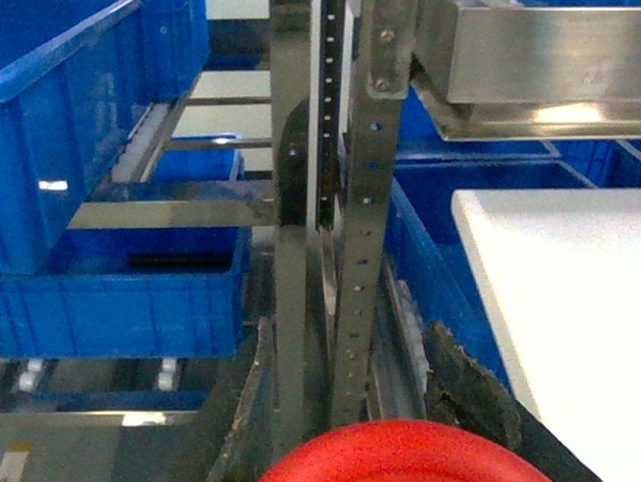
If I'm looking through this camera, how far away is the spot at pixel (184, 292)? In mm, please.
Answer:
915 mm
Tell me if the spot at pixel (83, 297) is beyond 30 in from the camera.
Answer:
Yep
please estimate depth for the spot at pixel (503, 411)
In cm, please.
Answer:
7.3 cm
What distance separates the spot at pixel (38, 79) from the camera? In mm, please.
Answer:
468 mm
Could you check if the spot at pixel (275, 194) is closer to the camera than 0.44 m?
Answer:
Nope
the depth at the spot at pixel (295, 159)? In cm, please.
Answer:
61.3 cm
